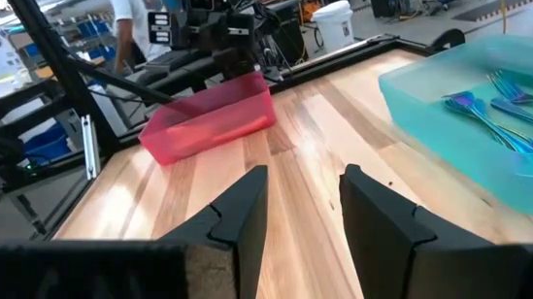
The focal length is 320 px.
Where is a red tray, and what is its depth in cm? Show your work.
Location: (227, 111)
Opposite edges: (142, 143), (270, 95)
Size in the image = √((270 − 142)² + (143 − 95)²) = 137 px
Physical size ≈ 25.0 cm
Distance from the camera = focal length × physical size / size in the image = 320 × 25.0 / 137 = 58.4 cm
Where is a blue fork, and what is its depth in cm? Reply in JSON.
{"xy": [510, 90], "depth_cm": 41.3}
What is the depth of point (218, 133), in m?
0.59
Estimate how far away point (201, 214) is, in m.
0.07
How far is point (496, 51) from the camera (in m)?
0.44
